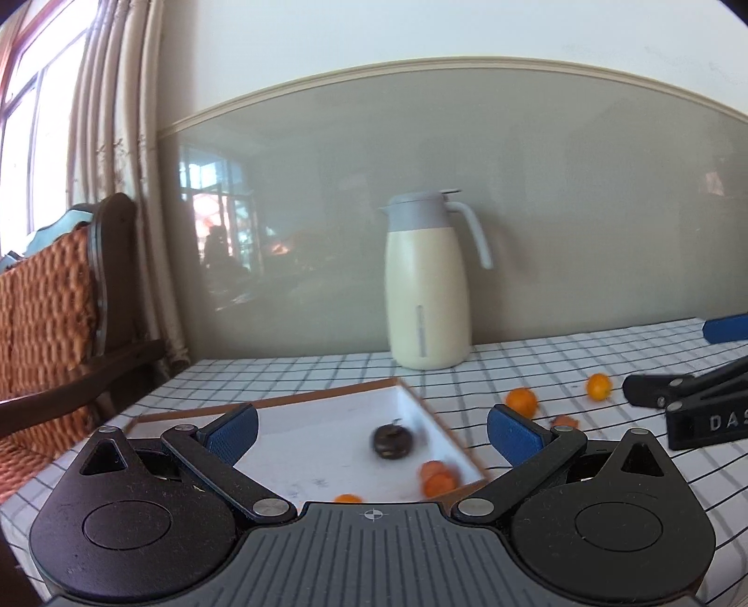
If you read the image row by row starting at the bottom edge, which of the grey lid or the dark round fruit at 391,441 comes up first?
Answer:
the dark round fruit
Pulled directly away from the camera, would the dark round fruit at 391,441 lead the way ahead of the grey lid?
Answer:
no
